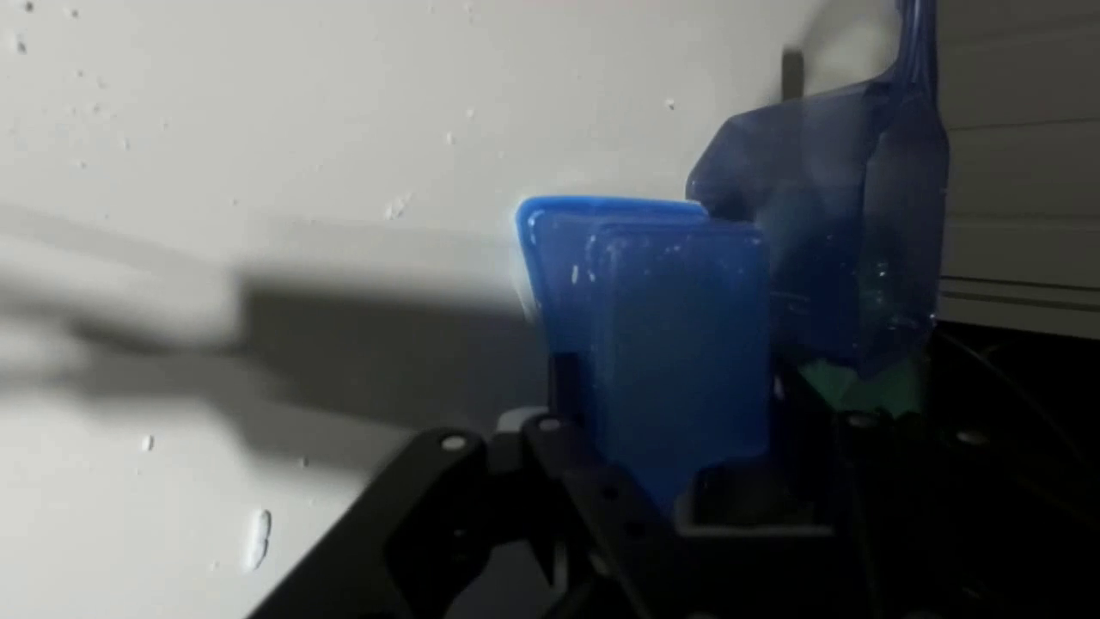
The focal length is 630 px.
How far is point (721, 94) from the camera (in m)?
0.231
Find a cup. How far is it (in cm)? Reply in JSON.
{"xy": [680, 336], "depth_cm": 14.8}
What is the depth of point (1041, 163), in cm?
114.4
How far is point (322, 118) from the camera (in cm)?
13.9
